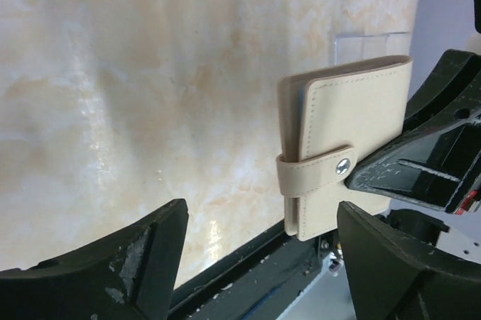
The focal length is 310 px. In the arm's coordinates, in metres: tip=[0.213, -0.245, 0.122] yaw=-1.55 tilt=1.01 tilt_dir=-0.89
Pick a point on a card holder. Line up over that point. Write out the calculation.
Card holder: at (342, 102)
Spot straight below the gripper: (137, 166)
Offset right in the picture ≈ 0.038 m
Offset up in the picture ≈ 0.049 m
Picture right, in the arm's axes = (cos(yaw), sin(yaw)) = (cos(-1.55), sin(-1.55)) = (0.021, -1.000)
Picture up, in the arm's axes = (-sin(yaw), cos(yaw)) = (1.000, 0.021)
Move = offset right × picture right + offset up × picture up = 0.038 × (0.021, -1.000) + 0.049 × (1.000, 0.021) = (0.050, -0.037) m
New position = tip + move = (0.213, -0.245) + (0.050, -0.037) = (0.263, -0.282) m
Distance to move = √(0.050² + (-0.037)²) = 0.062 m
Lined up before the move (within 0.02 m)? 0.062 ≥ 0.02, so no
